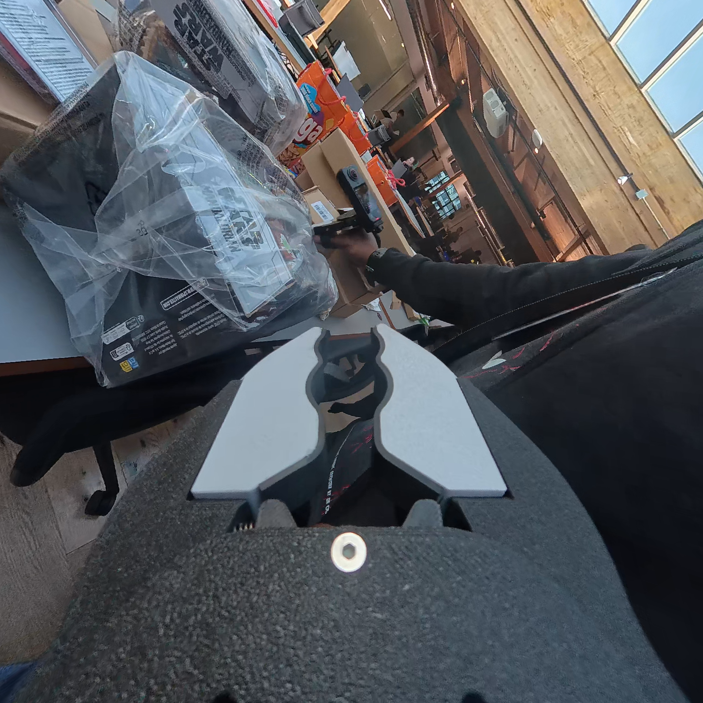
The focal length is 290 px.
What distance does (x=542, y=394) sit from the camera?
0.821 ft

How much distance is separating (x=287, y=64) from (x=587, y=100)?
479.2 centimetres

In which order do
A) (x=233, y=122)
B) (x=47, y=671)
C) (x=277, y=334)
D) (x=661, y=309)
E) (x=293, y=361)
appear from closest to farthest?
1. (x=47, y=671)
2. (x=293, y=361)
3. (x=661, y=309)
4. (x=233, y=122)
5. (x=277, y=334)

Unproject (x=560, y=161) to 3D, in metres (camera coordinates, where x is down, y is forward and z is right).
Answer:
(-2.892, 4.492, 3.187)

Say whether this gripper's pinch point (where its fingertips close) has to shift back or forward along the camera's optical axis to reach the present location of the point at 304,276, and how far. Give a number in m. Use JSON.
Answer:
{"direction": "forward", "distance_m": 0.158}

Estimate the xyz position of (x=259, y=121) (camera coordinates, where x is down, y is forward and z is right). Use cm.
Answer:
(-30.7, 39.3, -12.2)

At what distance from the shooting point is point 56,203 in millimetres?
245

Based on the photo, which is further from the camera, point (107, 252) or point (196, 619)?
point (107, 252)

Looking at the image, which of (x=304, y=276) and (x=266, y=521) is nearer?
(x=266, y=521)

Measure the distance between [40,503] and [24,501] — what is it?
0.101 feet

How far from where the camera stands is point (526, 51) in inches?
180.19

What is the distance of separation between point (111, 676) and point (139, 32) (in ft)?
1.85

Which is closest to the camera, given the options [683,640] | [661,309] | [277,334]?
[683,640]

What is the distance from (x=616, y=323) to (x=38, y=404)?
0.71 meters

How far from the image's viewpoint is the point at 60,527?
761 millimetres

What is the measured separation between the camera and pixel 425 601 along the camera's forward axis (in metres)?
0.04

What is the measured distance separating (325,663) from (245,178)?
1.076 feet

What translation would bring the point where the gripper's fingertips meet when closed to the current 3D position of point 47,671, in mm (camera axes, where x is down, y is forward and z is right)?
(54, -103, -41)

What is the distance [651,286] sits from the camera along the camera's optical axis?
0.788 ft

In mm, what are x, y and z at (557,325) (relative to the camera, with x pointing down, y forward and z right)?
(-29, 327, 228)

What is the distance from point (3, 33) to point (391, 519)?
48.7 centimetres

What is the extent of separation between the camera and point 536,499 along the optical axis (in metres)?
0.06

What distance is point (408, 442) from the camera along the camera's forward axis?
7.3 centimetres

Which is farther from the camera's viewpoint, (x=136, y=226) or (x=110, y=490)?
(x=110, y=490)

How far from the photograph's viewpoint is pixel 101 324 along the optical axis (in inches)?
10.33

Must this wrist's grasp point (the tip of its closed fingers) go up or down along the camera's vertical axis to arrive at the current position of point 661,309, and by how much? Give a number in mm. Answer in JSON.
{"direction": "up", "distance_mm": 22}

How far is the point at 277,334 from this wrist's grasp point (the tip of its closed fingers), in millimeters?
372
